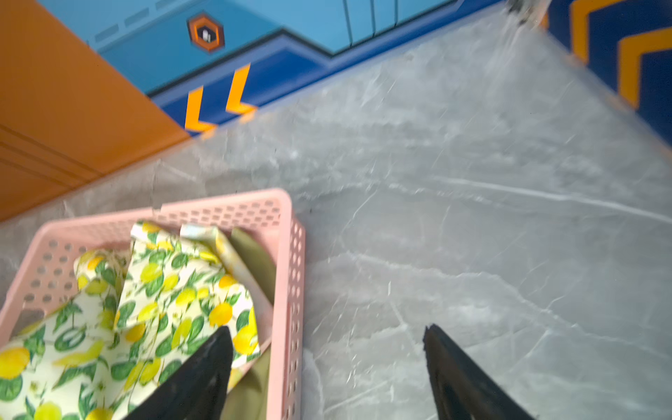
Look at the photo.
how far do I still have to push forward to be even with the lemon-print skirt at column 163, row 298
=> 11.4 cm
Tell me the sideways offset of the olive green skirt at column 254, row 261 relative to the end effector.
=> 9.1 cm to the left
Left of the end effector or right of it, where's the lemon-print skirt at column 163, row 298?
=> Left
what's the forward distance to the olive green skirt at column 254, row 261 from the fingertips along the gripper's axis
=> 16.1 cm
